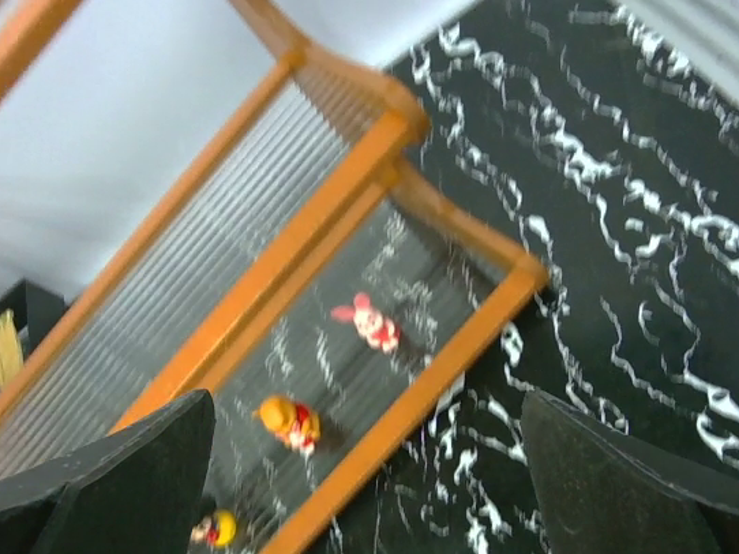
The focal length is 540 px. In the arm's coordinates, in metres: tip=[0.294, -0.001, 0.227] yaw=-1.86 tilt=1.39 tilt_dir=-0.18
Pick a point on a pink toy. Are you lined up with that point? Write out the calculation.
Pink toy: at (376, 330)
Spot straight below the gripper: (554, 513)
Offset right in the picture ≈ -0.091 m
Offset up in the picture ≈ 0.124 m
Picture right, in the arm's axes = (cos(yaw), sin(yaw)) = (cos(-1.86), sin(-1.86)) = (-0.285, -0.958)
Picture up, in the arm's axes = (-sin(yaw), cos(yaw)) = (0.958, -0.285)
Move = offset right × picture right + offset up × picture up = -0.091 × (-0.285, -0.958) + 0.124 × (0.958, -0.285) = (0.145, 0.052) m
Target = tip + move = (0.294, -0.001) + (0.145, 0.052) = (0.439, 0.051) m
Distance to move = √(0.145² + 0.052²) = 0.154 m
Lined up (within 0.02 m)? 0.154 ≥ 0.02, so no
